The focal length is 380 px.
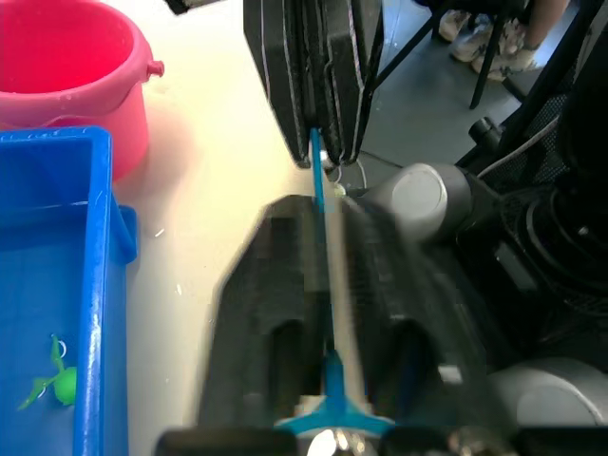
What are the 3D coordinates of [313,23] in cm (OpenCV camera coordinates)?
(0.3, -5.1, 9.3)

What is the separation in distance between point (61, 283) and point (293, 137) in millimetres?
222

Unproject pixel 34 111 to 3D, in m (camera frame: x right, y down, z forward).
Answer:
(-0.167, -0.072, 0.228)

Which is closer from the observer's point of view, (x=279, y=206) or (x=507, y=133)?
(x=279, y=206)

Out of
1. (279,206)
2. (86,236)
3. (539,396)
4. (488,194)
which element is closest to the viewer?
(279,206)

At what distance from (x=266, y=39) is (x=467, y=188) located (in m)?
0.394

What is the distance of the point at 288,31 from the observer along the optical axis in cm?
9.2

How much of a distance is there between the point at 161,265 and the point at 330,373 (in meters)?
0.228

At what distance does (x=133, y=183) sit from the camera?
309 millimetres

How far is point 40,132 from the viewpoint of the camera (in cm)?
22.1

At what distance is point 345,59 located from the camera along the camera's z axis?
0.087 m

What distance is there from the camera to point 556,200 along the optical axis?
0.345 meters

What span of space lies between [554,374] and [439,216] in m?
0.190

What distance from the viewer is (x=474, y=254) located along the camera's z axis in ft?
1.396

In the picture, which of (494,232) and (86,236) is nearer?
(86,236)

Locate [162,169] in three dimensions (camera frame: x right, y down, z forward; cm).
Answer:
(-12.1, -5.0, 32.2)

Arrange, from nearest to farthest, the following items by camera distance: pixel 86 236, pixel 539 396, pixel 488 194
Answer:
pixel 86 236, pixel 539 396, pixel 488 194

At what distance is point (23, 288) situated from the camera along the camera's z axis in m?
0.236

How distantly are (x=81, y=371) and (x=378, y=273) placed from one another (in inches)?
5.98

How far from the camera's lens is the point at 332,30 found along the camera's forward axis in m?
0.086

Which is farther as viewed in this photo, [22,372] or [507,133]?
[507,133]

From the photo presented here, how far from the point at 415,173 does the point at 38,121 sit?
373 millimetres

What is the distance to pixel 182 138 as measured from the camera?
13.64 inches
